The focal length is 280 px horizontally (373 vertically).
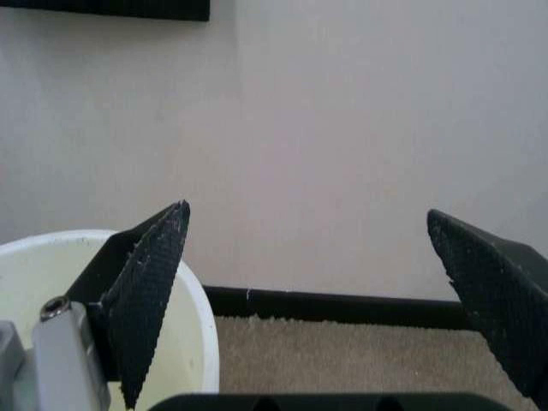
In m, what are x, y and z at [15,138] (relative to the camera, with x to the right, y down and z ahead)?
(-0.416, -0.085, 0.447)

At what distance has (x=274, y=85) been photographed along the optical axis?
41.3cm

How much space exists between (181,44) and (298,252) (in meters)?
0.32

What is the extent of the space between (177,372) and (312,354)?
308mm

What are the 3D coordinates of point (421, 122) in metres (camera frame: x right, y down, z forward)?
(0.235, -0.100, 0.430)

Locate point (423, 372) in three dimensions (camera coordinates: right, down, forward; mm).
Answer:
(279, 225, 503)

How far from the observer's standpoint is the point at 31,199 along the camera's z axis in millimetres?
489

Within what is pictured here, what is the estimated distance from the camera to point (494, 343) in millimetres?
87

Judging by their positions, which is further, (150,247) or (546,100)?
(546,100)

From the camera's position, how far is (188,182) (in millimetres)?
474

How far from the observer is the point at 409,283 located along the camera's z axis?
0.55 m

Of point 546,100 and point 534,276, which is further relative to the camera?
point 546,100

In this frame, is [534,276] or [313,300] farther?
[313,300]

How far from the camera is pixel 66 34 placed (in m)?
0.39

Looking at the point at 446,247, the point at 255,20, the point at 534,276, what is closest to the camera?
the point at 534,276

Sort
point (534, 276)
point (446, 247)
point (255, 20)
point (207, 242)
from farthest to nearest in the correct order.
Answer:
1. point (207, 242)
2. point (255, 20)
3. point (446, 247)
4. point (534, 276)

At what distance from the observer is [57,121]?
0.44m

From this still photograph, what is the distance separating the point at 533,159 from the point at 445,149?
0.15 metres

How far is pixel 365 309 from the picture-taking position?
55.7 cm

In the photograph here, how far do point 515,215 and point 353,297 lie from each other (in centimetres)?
30.5

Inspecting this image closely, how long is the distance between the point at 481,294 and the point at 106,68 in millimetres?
478

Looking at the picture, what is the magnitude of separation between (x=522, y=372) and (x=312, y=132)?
0.38 m

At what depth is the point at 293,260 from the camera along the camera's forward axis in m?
0.53
